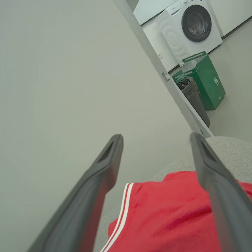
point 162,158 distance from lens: 0.599 m
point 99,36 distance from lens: 0.466 m
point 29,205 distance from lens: 0.562 m
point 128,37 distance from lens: 0.480 m
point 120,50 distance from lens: 0.485 m
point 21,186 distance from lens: 0.542 m
